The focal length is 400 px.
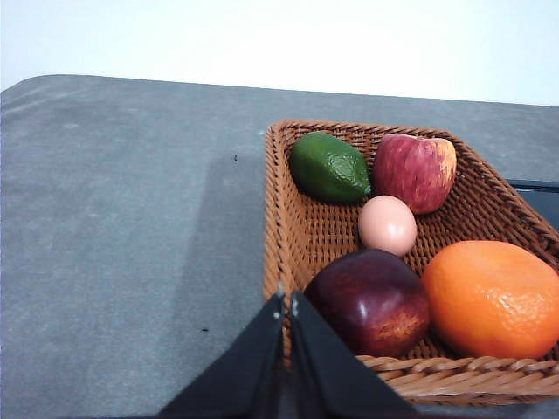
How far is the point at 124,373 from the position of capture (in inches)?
8.93

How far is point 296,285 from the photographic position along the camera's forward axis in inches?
9.30

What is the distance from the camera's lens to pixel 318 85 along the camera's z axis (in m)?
0.71

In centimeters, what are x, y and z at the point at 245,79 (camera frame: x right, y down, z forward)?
(-7.9, -22.8, 70.2)

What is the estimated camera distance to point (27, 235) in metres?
0.32

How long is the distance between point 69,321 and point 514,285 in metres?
0.26

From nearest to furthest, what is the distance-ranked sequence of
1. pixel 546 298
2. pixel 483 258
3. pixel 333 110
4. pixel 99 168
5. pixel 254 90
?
1. pixel 546 298
2. pixel 483 258
3. pixel 99 168
4. pixel 333 110
5. pixel 254 90

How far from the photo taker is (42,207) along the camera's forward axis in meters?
0.35

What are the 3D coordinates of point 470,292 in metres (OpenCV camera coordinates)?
(0.095, 0.045, 0.212)

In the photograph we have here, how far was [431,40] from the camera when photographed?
678mm

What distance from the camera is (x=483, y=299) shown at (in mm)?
207

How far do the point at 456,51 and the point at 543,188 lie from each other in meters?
0.34

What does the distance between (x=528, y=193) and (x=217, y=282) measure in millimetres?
356

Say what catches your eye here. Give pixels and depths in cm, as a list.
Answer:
- dark red fruit [371,299]: 19.8 cm
- basket [279,227]: 24.6 cm
- orange fruit [493,299]: 20.5 cm
- red-yellow apple [417,171]: 32.9 cm
- pinkish egg [386,223]: 29.2 cm
- green avocado-like fruit [329,167]: 34.6 cm

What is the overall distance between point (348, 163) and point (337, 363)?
276 millimetres

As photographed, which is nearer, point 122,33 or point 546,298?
point 546,298

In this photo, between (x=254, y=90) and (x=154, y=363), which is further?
(x=254, y=90)

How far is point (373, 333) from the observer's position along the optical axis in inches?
7.60
